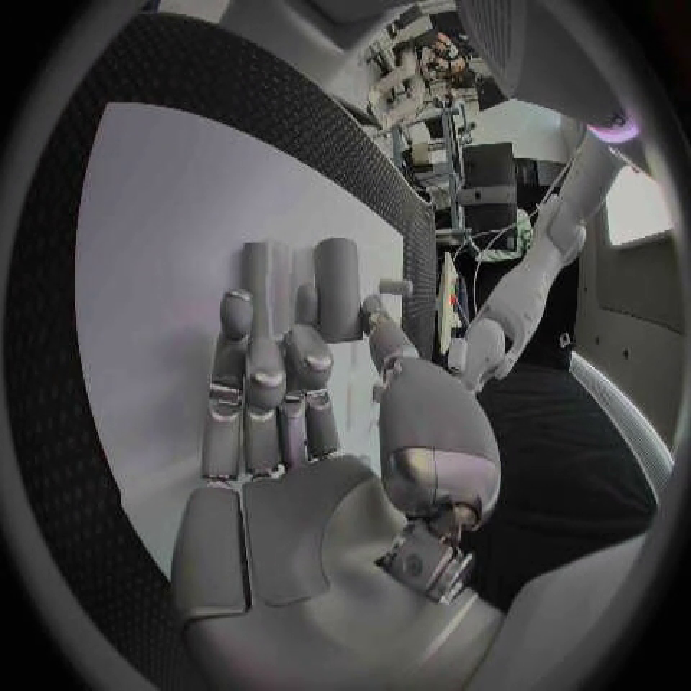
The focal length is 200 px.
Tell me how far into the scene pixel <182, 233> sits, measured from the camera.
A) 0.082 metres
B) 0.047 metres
A) 0.082 metres
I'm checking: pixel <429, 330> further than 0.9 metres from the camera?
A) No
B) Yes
A) No
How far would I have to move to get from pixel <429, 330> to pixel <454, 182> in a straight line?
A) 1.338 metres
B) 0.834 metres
B) 0.834 metres
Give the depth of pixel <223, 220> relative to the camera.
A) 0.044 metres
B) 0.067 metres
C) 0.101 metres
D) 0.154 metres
C) 0.101 metres
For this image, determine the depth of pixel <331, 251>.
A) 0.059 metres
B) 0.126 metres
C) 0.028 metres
B) 0.126 metres
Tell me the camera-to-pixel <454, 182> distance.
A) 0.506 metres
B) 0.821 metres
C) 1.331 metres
B) 0.821 metres
